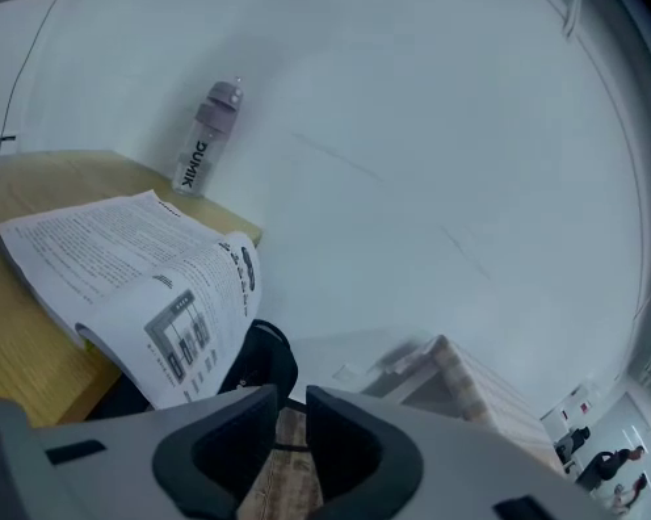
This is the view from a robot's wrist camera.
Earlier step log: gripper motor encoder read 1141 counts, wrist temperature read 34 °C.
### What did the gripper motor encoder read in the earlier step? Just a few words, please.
1141 counts

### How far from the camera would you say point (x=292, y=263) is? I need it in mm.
523

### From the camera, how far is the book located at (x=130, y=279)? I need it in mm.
124

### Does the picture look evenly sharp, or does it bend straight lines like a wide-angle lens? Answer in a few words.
Bent, wide-angle distortion

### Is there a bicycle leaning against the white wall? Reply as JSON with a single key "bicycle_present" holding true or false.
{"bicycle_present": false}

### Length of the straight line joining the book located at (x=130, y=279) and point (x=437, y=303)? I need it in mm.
696

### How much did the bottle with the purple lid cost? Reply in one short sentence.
I can't tell the bottle's price from a photo.

